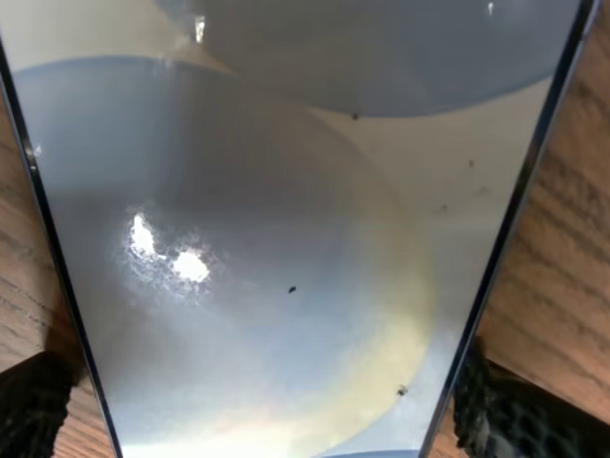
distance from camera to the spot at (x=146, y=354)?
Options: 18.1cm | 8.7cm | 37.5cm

8.7cm

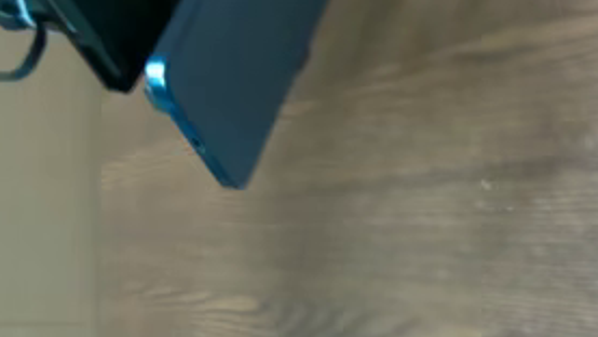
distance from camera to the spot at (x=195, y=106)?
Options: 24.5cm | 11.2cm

24.5cm

